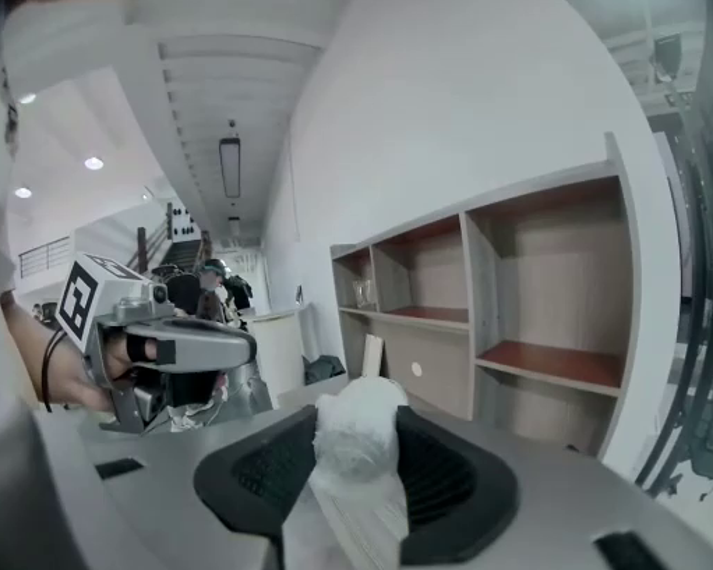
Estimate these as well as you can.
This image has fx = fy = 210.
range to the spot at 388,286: 651 mm.
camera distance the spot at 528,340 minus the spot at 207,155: -1717 mm.
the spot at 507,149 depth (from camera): 354 mm.
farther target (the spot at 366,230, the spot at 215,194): The spot at 215,194.
